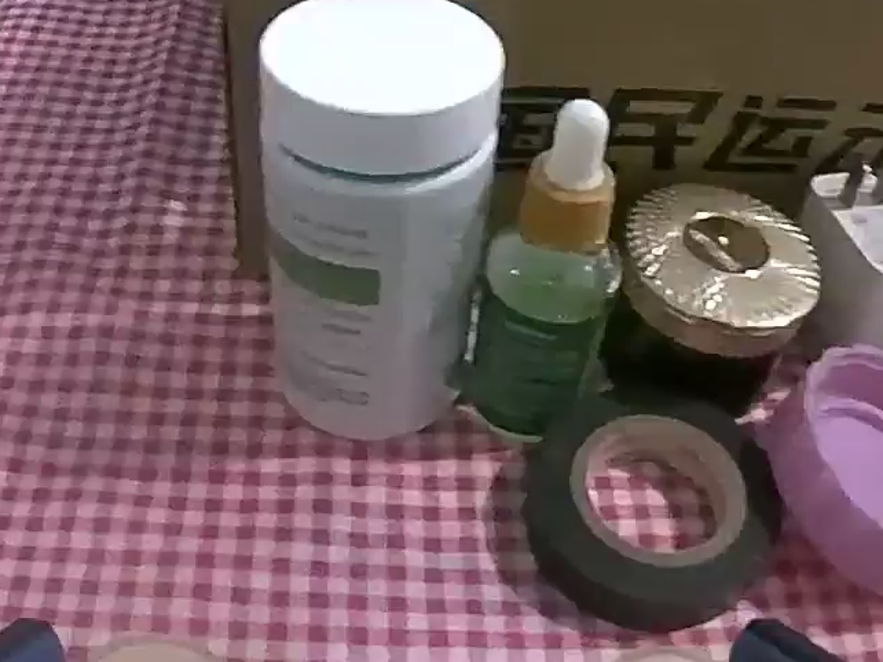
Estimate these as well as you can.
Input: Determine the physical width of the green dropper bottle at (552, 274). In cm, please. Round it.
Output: 3 centimeters or so.
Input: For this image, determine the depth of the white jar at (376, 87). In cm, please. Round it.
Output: Looks like 20 centimeters.
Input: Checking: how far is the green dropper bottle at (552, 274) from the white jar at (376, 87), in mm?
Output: About 64 millimeters apart.
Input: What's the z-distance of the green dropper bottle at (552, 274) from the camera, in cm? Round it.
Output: 23 centimeters from the camera.
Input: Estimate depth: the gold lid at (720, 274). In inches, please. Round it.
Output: Roughly 10 inches.
